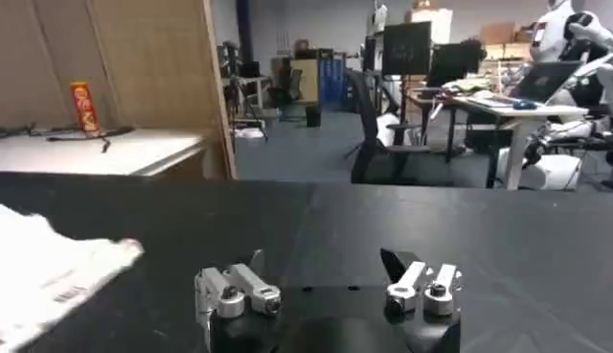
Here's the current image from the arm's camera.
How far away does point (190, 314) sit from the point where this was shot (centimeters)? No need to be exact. The camera is 33cm from point (190, 314).
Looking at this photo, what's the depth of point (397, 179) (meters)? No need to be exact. Estimated at 1.55m.
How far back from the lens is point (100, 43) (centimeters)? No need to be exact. Maybe 140cm.
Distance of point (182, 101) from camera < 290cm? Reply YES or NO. YES
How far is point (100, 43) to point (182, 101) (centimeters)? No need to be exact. My estimate is 42cm.
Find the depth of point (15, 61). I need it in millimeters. That's 1463mm.
